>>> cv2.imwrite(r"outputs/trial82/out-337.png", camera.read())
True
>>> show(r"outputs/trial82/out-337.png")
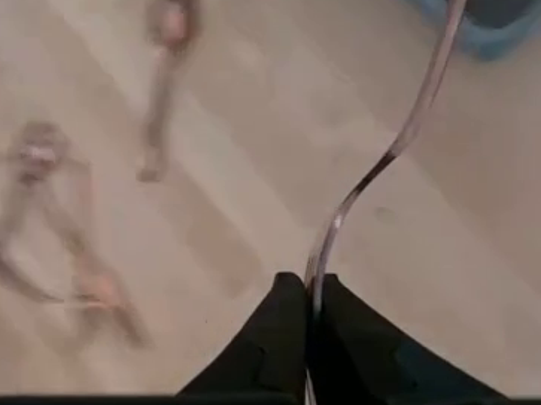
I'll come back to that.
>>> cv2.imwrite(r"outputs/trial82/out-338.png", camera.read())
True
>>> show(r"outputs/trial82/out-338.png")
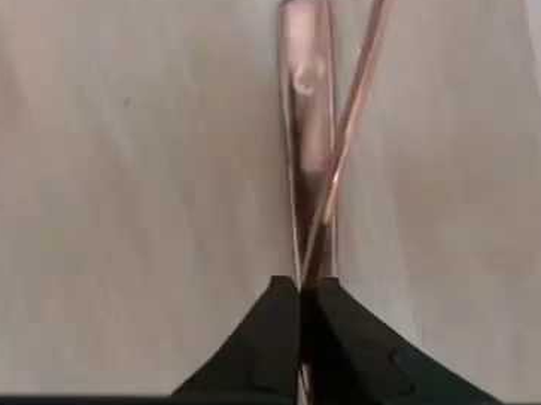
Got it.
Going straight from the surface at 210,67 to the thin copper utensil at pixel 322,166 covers 4.0 centimetres.
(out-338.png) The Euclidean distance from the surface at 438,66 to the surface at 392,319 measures 7.4 centimetres.
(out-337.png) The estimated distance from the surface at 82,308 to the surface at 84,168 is 14.0 centimetres.
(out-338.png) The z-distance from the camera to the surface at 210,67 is 12.9 centimetres.
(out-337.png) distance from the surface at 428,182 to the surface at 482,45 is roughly 9.2 centimetres
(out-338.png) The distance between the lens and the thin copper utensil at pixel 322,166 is 13.2 centimetres.
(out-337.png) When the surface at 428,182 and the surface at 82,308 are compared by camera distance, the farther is the surface at 82,308.
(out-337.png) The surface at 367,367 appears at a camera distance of 6.6 centimetres.
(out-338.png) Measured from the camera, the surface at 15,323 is 13.7 centimetres away.
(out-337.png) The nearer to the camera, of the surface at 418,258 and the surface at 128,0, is the surface at 418,258.
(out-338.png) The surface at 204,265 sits 13.8 centimetres from the camera.
